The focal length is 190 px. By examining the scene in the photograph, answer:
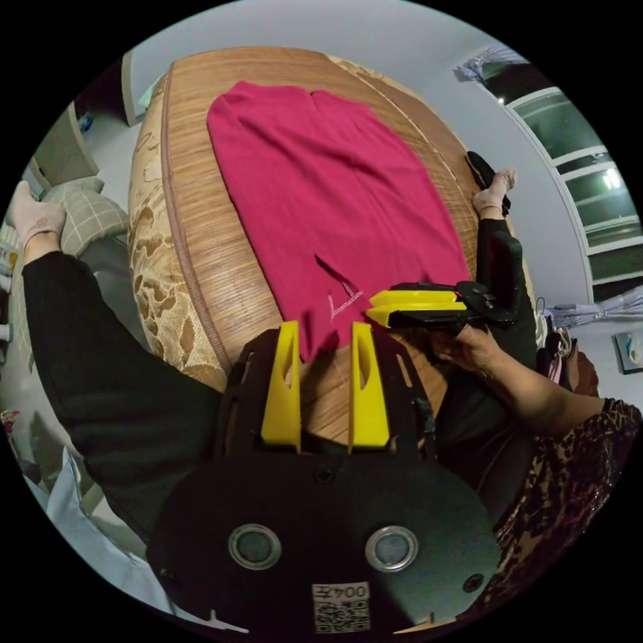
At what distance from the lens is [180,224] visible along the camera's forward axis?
0.198 m

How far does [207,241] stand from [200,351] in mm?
148

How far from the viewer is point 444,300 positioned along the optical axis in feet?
0.761

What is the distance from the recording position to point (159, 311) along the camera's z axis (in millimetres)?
200

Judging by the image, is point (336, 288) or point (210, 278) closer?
point (210, 278)

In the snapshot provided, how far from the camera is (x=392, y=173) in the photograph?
0.355 m

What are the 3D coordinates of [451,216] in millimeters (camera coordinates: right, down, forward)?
(413, -354, 463)

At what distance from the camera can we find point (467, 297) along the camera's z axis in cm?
22.1

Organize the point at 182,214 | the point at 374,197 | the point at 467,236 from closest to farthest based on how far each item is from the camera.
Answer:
the point at 182,214 < the point at 374,197 < the point at 467,236

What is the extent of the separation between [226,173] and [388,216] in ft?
1.021

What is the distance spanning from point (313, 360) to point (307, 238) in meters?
0.183

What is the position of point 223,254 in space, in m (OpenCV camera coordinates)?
(-0.133, -0.098, 0.223)

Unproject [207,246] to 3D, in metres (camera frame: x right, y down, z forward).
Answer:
(-0.155, -0.108, 0.215)

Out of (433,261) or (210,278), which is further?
(433,261)

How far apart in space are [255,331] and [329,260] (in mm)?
151

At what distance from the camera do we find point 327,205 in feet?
0.934

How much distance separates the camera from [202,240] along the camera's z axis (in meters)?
0.212

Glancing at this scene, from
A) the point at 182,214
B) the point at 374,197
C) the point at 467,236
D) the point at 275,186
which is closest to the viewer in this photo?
the point at 182,214

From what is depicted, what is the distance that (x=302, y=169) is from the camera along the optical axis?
26.6cm

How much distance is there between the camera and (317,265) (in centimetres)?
27.6

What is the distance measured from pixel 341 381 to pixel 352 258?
0.197 metres

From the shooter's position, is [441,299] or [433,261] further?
[433,261]

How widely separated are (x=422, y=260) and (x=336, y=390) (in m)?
0.312
